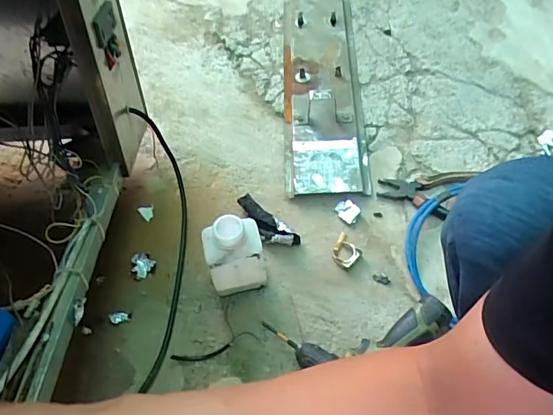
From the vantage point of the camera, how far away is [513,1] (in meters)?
1.039

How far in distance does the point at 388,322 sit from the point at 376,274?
0.078 m

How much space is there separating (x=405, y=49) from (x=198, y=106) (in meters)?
0.444

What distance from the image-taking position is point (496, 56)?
3.111ft

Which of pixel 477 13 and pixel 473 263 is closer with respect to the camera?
pixel 473 263

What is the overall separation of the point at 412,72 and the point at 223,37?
0.406m

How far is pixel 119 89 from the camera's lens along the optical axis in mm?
707

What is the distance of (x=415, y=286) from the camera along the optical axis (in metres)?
0.724

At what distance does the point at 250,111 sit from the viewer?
0.927 m

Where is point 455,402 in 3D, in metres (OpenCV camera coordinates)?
(0.113, 0.123, 0.302)

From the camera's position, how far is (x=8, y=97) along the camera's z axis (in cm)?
79.4

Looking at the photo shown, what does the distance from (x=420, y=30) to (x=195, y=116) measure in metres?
0.510

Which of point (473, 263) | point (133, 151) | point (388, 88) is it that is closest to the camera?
point (473, 263)

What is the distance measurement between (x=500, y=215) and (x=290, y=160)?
1.837 feet

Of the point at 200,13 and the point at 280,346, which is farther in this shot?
the point at 200,13

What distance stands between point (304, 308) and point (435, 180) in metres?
0.314

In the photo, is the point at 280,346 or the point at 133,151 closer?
the point at 280,346

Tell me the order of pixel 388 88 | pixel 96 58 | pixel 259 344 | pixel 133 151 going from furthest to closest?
pixel 388 88
pixel 133 151
pixel 259 344
pixel 96 58

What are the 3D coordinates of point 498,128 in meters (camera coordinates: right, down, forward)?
(0.400, -0.142, 0.864)

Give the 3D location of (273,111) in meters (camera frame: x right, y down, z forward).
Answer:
(-0.006, -0.187, 0.932)

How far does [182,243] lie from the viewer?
30.88 inches

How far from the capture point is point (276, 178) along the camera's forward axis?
85.5cm

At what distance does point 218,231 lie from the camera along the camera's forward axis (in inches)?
25.14
